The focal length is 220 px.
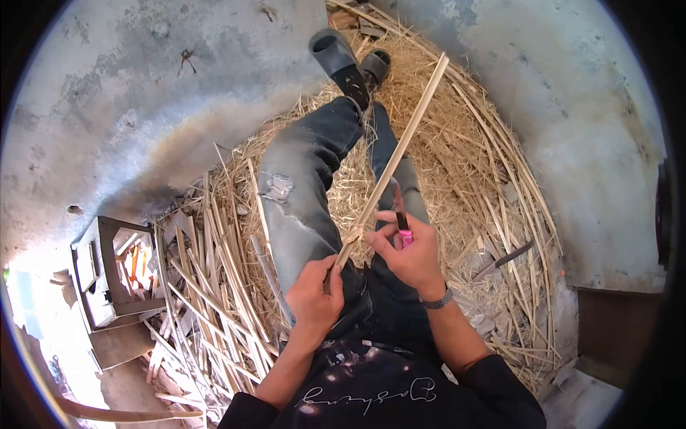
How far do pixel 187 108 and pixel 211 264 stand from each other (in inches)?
24.32

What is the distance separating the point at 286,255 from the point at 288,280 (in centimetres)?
4.9

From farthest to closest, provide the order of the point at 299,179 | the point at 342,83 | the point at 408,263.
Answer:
the point at 342,83, the point at 299,179, the point at 408,263

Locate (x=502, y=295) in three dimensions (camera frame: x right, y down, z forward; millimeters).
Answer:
(743, 361, 729)

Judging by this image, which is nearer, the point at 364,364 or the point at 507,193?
the point at 364,364

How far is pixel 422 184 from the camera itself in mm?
806

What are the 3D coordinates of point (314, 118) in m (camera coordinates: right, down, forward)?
(-0.042, -0.195, 0.416)

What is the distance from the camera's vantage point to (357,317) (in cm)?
43.2

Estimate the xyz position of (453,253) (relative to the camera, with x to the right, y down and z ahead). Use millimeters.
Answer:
(453, 148, 756)

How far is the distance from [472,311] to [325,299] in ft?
2.548

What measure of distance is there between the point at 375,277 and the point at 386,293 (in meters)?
0.049

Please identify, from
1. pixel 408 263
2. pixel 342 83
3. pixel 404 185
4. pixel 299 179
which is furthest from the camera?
pixel 342 83

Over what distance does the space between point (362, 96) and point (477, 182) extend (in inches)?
22.76

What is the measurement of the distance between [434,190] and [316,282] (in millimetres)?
666

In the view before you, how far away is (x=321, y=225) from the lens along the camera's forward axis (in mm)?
365

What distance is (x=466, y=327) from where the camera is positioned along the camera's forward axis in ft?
0.975

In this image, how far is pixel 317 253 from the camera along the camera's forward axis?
37.1 centimetres

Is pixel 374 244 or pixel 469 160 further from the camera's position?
pixel 469 160

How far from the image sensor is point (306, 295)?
0.306 meters

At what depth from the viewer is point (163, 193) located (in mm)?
804

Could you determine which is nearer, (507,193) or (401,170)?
(401,170)

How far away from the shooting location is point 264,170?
0.325m

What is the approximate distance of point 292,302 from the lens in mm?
321
